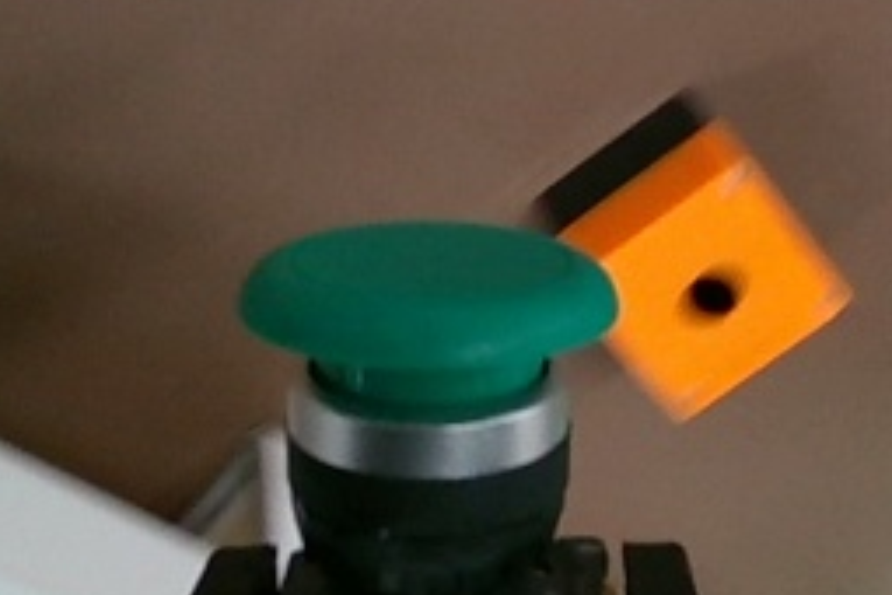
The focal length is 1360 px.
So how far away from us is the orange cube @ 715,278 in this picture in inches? 18.7 inches.
